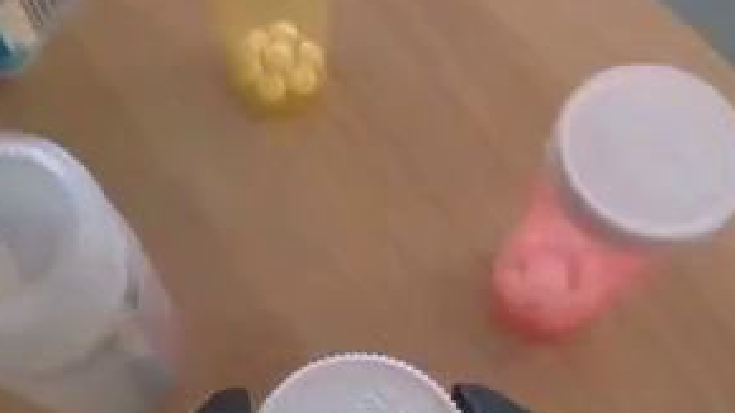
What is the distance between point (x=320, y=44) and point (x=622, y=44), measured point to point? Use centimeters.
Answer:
Roughly 7.1 centimeters
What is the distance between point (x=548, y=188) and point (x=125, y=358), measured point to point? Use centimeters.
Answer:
Roughly 7.9 centimeters
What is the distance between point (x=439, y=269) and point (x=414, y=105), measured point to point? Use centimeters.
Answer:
Roughly 4.0 centimeters
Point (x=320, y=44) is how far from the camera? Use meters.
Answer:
Roughly 0.180 meters
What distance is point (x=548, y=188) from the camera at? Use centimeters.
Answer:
Roughly 12.6 centimeters
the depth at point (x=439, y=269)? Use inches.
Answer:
Roughly 6.9 inches
